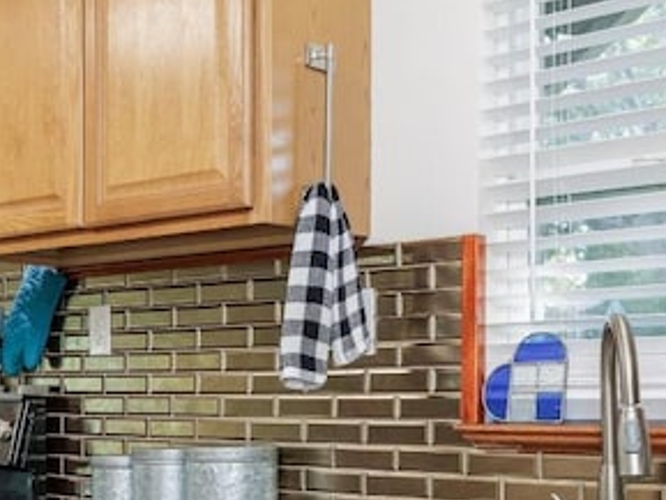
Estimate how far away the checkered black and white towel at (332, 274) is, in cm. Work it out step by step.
Edges: (330, 183), (309, 391)
Actual size ~ 37.6 cm
Size in the image = sqrt((330 - 309)**2 + (391 - 183)**2) = 209 px
Focal length ~ 1250 px
Depth = focal length * actual size / size in the image = 1250 * 37.6 / 209 = 224.9 cm
